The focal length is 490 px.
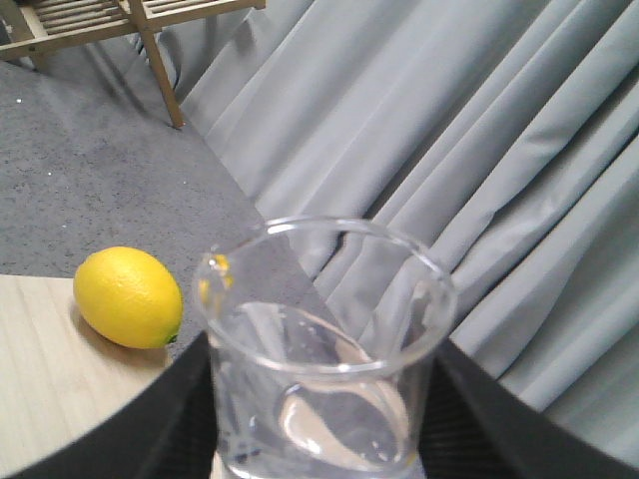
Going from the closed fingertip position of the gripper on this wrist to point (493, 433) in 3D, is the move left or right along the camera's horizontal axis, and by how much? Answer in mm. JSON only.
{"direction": "right", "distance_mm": 24}

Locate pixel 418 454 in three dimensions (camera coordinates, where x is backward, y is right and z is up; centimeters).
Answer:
(-10.9, 2.1, -5.0)

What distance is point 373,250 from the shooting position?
0.357 ft

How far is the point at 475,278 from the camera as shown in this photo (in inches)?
22.24

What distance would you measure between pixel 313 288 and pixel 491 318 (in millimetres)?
488

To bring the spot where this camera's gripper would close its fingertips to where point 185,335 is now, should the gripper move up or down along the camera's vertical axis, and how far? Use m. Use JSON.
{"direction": "down", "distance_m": 0.067}

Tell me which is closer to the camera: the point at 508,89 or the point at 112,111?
the point at 508,89

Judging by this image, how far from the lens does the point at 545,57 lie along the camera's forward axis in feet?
1.85

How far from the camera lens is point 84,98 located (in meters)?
0.73

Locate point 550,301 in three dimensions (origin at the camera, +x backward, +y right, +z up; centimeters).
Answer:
(-54.6, 25.2, -8.1)

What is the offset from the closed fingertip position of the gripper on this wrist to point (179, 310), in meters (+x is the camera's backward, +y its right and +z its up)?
(-0.249, -0.108, -0.030)

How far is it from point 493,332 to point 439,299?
0.50 metres

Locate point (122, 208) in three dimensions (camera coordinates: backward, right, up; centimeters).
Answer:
(-55.8, -22.8, 2.3)

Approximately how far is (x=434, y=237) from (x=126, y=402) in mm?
436

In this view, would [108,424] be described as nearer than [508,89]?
Yes

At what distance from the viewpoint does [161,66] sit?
785 millimetres

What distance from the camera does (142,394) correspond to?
0.08 m

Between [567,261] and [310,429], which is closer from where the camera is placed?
[310,429]

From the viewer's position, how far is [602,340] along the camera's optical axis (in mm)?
499

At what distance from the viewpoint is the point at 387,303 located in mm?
110

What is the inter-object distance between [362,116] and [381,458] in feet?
2.27

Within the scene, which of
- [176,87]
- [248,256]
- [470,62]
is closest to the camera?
[248,256]

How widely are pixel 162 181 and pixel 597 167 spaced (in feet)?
1.75

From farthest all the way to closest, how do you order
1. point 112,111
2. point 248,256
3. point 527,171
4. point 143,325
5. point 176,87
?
point 176,87, point 112,111, point 527,171, point 143,325, point 248,256

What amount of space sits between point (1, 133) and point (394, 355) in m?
0.58

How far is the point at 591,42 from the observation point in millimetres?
562

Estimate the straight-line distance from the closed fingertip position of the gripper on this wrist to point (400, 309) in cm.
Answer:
2.4
